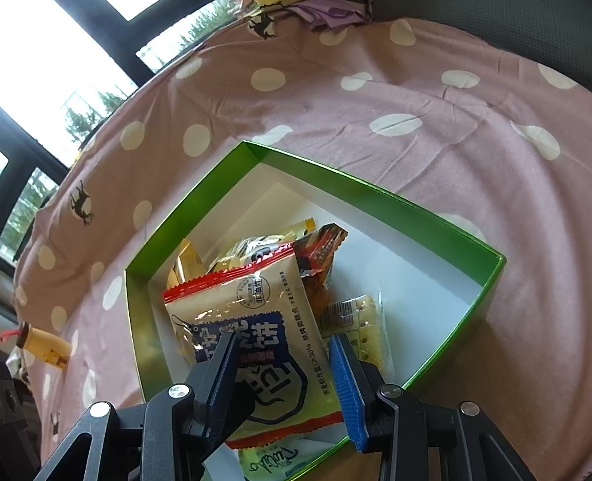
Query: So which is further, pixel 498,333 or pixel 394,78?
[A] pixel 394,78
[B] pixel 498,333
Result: [A]
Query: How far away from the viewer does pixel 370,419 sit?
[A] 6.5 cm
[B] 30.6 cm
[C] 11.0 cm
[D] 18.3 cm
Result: [A]
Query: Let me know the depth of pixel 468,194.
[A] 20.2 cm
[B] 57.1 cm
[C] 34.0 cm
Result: [A]
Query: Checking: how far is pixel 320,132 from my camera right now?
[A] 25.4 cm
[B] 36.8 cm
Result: [B]
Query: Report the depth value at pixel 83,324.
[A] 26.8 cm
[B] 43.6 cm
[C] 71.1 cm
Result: [B]
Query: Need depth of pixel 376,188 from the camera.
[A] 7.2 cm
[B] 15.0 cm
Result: [B]
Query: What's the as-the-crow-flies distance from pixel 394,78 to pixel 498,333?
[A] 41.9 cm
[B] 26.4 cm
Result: [A]
